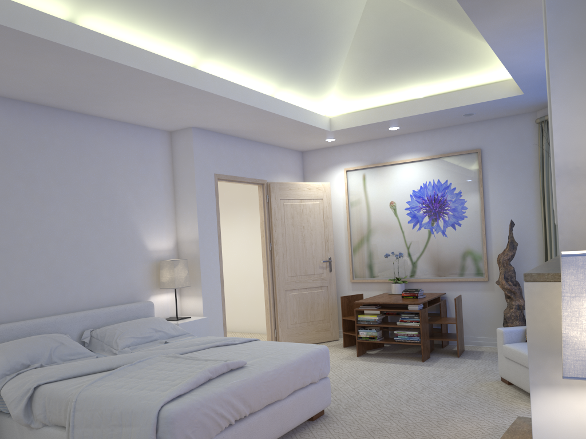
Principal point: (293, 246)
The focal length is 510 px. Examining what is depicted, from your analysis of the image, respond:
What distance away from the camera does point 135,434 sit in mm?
2482

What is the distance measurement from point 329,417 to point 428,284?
2.78 meters

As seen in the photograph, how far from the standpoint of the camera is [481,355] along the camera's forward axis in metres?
5.25

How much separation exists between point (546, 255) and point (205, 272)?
3498 millimetres

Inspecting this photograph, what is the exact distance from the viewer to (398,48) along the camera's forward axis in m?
4.77

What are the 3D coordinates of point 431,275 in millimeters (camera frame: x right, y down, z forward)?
(1620, 342, 5942)

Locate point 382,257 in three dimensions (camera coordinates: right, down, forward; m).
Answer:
(1.11, 0.13, 6.26)

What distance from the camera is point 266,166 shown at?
6131mm

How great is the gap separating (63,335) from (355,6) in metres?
3.60

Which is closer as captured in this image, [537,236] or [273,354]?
[273,354]

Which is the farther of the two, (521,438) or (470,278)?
(470,278)

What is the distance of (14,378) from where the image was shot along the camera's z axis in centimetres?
319

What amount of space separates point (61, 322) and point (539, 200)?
4.71 metres

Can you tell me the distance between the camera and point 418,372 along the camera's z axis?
186 inches

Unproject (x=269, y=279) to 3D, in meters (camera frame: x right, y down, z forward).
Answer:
(-0.29, 0.40, 6.09)

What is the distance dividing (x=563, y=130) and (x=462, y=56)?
3.46m

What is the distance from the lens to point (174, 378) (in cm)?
289

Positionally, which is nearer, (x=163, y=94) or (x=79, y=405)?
(x=79, y=405)

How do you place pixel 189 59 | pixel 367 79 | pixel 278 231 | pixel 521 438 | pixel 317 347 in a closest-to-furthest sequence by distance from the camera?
pixel 521 438
pixel 317 347
pixel 189 59
pixel 367 79
pixel 278 231

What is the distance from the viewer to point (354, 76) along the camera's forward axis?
5197mm

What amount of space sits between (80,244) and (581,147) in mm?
3846

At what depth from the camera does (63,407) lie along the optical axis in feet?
9.43

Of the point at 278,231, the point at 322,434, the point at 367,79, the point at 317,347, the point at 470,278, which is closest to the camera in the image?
the point at 322,434
